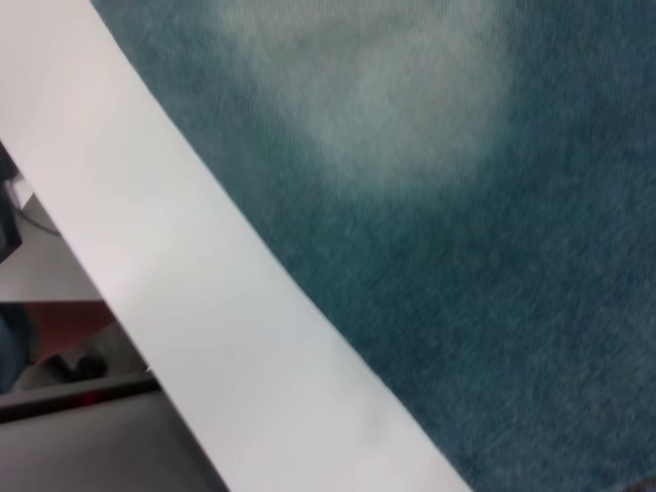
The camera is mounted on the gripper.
Operator: Which sits closer to the camera, the spot at (282, 410) or the spot at (475, 442), in this frame?
Robot: The spot at (475, 442).
Operator: Which sits closer to the camera, the spot at (25, 280) or the spot at (241, 287), in this frame?
Robot: The spot at (241, 287).
Operator: Which sits closer to the camera, the spot at (376, 78) or the spot at (588, 97), in this frame?
Robot: The spot at (588, 97).
Operator: Depth estimate for the spot at (442, 469), please.
Robot: 21.3 cm.
Operator: How far apart are the spot at (475, 442) and the spot at (588, 97) in real space, point to point?
Robot: 11.7 cm.
Operator: what is distance between the spot at (25, 280) and the spot at (241, 287)
Robot: 58.1 cm.
